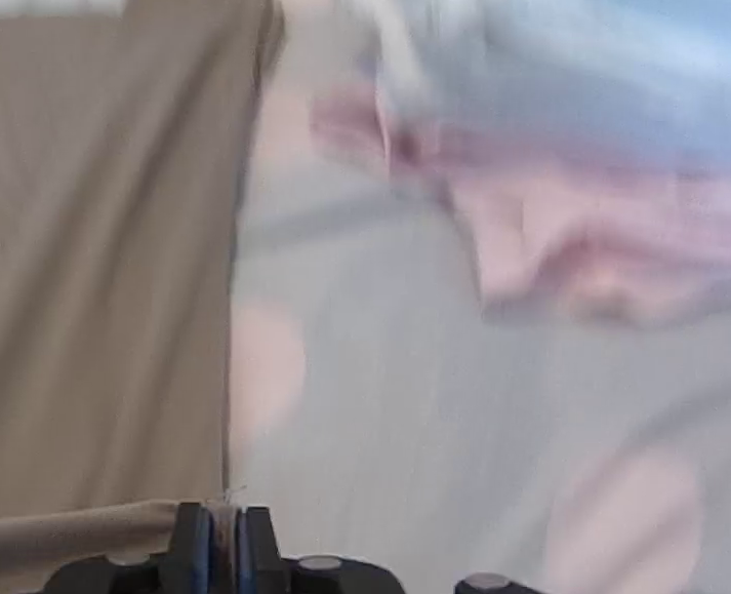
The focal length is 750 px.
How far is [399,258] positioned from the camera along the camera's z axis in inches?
13.23

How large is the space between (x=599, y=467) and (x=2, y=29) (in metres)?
0.41

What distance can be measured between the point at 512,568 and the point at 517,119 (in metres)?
0.19

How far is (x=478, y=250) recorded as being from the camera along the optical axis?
1.102 feet

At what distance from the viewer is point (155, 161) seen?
35.1 centimetres

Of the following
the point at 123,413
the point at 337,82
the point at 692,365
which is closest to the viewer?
the point at 123,413

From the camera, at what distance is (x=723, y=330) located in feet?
1.10

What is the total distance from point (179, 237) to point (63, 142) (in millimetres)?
92

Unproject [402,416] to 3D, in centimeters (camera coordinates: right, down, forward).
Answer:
(1.4, 4.4, 28.9)

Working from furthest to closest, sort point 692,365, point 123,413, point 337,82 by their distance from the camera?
point 337,82
point 692,365
point 123,413

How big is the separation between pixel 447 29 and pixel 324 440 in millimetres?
169

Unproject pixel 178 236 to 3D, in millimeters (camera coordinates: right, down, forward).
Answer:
(-80, -27, 326)

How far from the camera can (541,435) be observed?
0.29 meters

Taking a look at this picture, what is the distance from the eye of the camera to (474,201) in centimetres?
34.7

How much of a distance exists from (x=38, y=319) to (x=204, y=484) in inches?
3.99

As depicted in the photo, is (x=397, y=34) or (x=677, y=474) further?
(x=397, y=34)

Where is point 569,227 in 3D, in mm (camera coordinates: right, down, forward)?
(89, -30, 324)

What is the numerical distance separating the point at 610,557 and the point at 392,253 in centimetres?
15.7

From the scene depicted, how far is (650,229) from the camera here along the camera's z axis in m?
0.33

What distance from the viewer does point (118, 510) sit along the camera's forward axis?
21.6 cm

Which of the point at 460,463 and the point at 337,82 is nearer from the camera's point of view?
the point at 460,463

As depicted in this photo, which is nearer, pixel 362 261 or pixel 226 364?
pixel 226 364

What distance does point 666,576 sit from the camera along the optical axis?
26.0 centimetres
